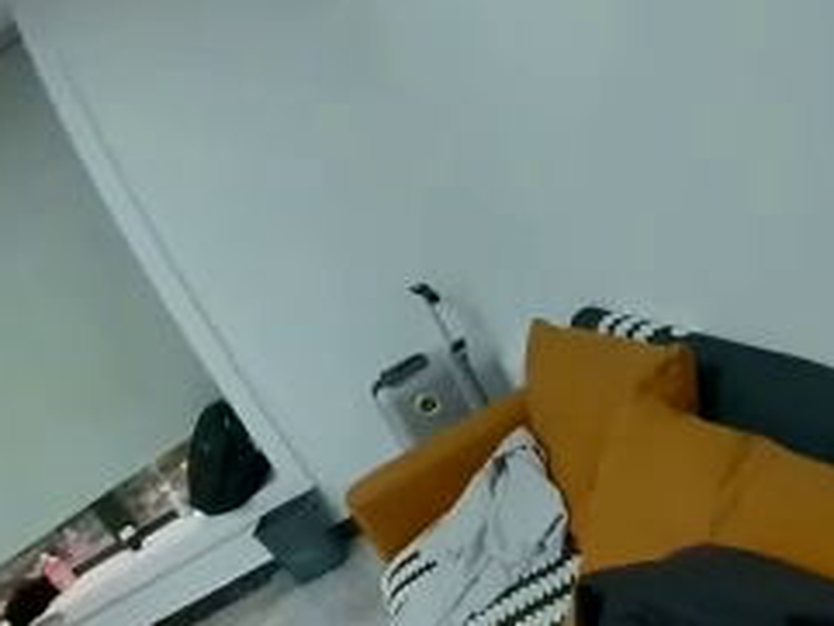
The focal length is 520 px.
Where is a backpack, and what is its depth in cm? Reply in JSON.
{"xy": [230, 468], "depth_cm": 234.8}
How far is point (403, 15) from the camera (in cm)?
129.7
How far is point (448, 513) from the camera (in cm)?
130.3
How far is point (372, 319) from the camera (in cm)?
224.9
